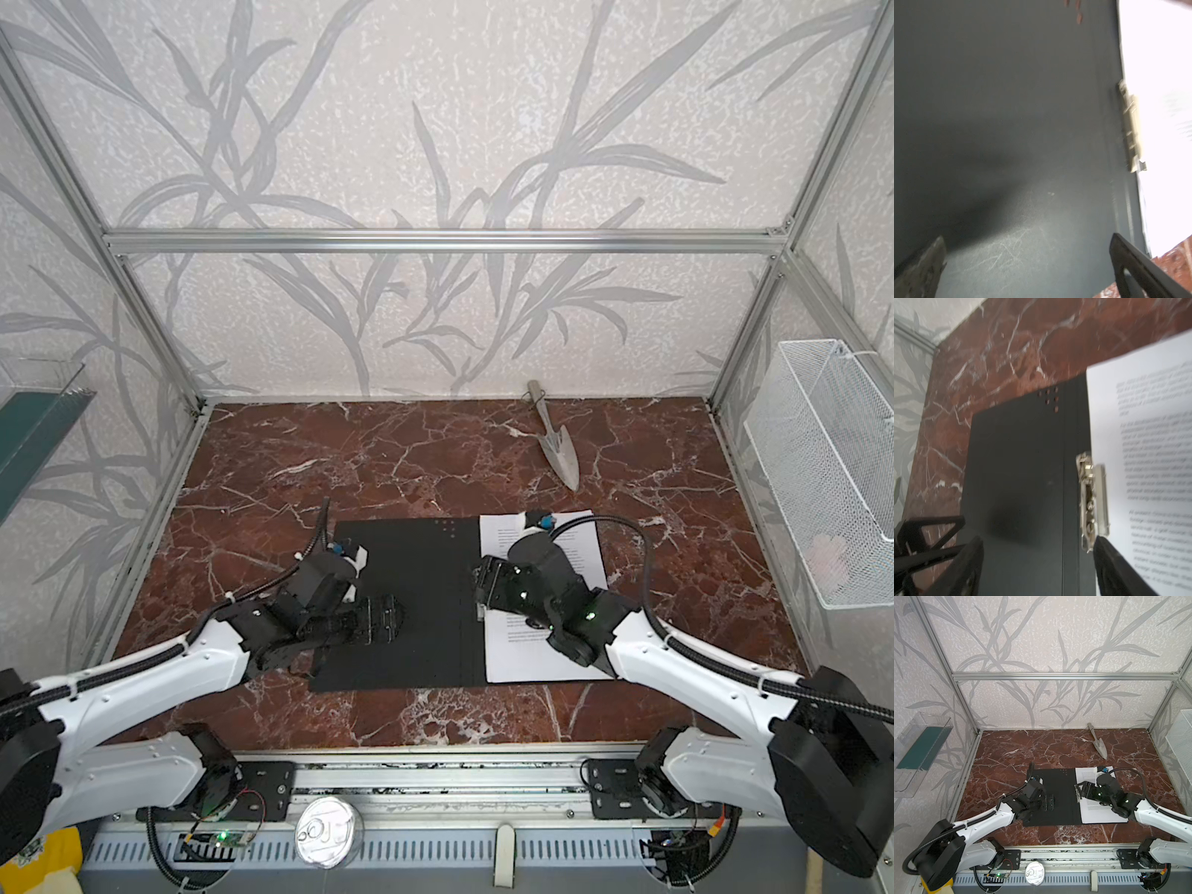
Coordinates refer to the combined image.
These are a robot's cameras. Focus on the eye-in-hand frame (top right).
camera view, up or down, to get the fingers pointed at the metal clip seen at (1130, 129)
Use a full sentence.
In the wrist camera frame, the gripper points at the metal clip seen at (1130, 129) by going up.
Along the approach direction, how far is the metal clip seen at (1130, 129) past the fingertips? Measure in centimetres. Use a full sentence.
The metal clip seen at (1130, 129) lies ahead of the gripper tips, along the gripper axis, by 11.3cm.
What lateral offset separates the metal clip seen at (1130, 129) from the gripper's fingertips? Measure in centimetres. Use a full sentence.
Taken left-right from the claw, the metal clip seen at (1130, 129) is located 11.9cm to the right.
